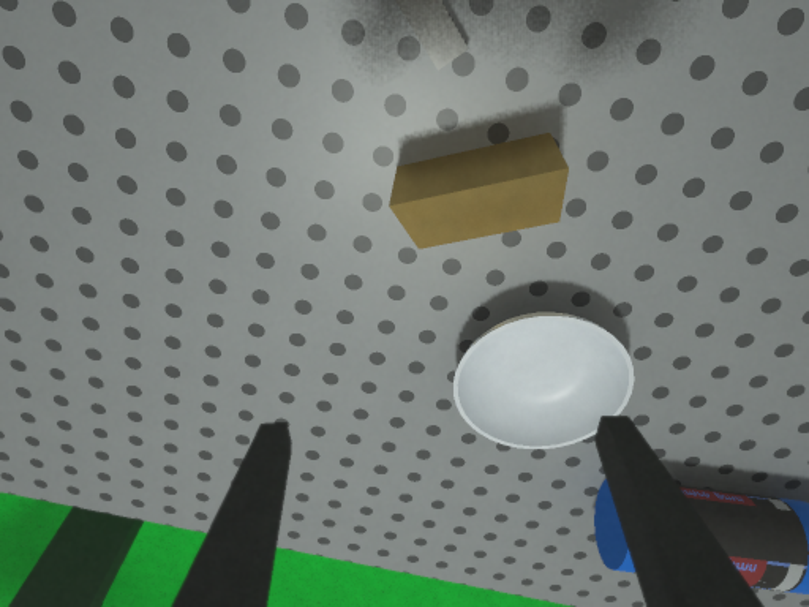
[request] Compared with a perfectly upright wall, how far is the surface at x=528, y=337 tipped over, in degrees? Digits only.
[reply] 88
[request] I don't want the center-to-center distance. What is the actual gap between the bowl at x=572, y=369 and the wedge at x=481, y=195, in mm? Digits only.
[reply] 51
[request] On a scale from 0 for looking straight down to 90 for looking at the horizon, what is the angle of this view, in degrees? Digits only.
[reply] 34
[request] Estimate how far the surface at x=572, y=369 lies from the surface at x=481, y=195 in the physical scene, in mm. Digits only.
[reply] 167
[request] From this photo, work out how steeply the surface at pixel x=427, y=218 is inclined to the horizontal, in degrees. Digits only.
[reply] 45
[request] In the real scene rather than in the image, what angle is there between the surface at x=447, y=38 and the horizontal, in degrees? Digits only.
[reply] 0
